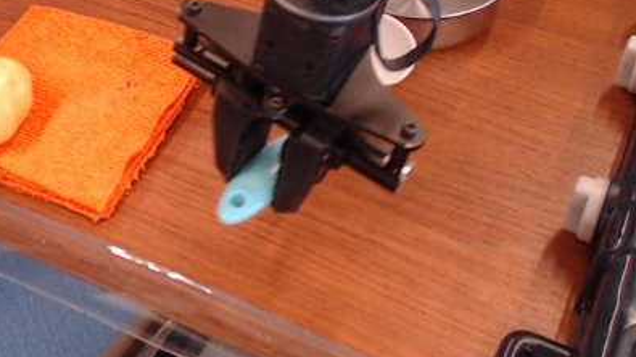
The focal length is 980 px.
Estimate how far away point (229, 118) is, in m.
0.37
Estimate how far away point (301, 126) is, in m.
0.36
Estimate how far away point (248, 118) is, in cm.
37.3
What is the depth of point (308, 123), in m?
0.36
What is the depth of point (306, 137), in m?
0.35
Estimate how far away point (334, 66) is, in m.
0.34
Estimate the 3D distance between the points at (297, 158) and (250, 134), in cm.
3.4
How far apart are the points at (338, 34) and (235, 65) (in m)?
0.06
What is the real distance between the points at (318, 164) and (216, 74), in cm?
5.3
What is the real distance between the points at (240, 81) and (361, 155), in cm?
5.2
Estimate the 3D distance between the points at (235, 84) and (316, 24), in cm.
6.2
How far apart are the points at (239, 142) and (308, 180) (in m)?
0.03
